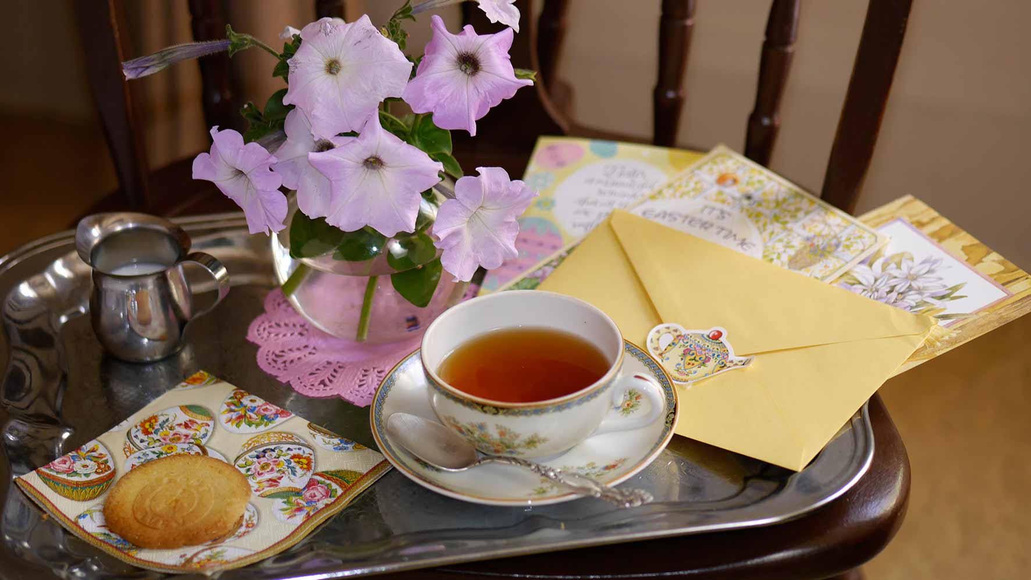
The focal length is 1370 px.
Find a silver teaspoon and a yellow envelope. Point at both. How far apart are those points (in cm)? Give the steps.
Silver teaspoon: pixel (467, 458), depth: about 61.6 cm
Yellow envelope: pixel (758, 323), depth: about 70.7 cm
Gap across the image: about 15.8 cm
Depth gap = 70.7 - 61.6 = 9.1 cm
Distance = sqrt(gap across the image^2 + depth gap^2) = sqrt(15.8^2 + 9.1^2) = 18.2 cm
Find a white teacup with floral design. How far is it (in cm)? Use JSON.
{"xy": [537, 414], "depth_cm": 58.8}
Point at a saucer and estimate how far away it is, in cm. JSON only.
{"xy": [514, 479], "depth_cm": 60.9}
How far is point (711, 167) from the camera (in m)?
0.856
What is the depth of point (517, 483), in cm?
60.6
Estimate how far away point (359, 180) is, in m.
0.600
